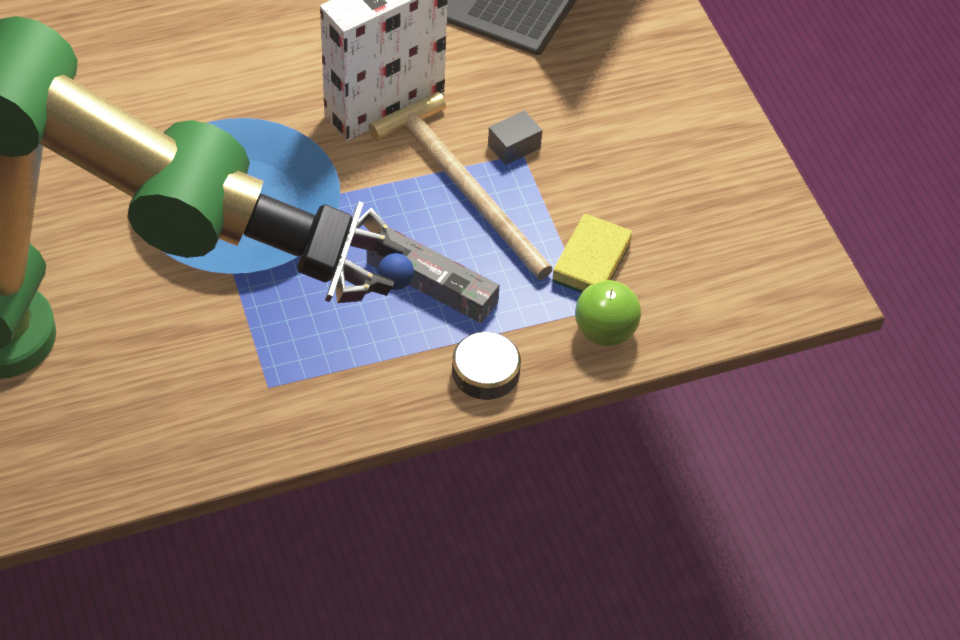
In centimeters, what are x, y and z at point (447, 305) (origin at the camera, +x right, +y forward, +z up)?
(-4.2, 249.6, 1.9)

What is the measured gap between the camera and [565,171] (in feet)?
8.671

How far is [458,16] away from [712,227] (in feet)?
1.661

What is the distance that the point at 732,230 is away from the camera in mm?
2591

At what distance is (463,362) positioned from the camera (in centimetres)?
240.2

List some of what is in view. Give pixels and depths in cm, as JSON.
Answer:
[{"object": "sponge", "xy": [591, 254], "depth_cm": 252.2}, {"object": "can", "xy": [486, 365], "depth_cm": 240.0}]

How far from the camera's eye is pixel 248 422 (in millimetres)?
2379

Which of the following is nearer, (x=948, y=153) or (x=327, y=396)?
(x=327, y=396)

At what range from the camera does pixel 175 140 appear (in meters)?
2.073

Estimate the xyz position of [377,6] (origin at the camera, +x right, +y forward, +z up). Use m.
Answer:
(-0.133, 2.521, 0.407)

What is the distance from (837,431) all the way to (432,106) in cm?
106.6

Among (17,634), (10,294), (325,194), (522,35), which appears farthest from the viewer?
(17,634)

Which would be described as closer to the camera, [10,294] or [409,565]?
[10,294]

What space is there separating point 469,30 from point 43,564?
111.2 cm

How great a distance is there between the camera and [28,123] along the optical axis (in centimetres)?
199.9

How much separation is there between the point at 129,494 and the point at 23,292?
277mm

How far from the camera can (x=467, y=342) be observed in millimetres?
2420

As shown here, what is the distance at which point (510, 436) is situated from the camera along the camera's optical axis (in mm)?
3307
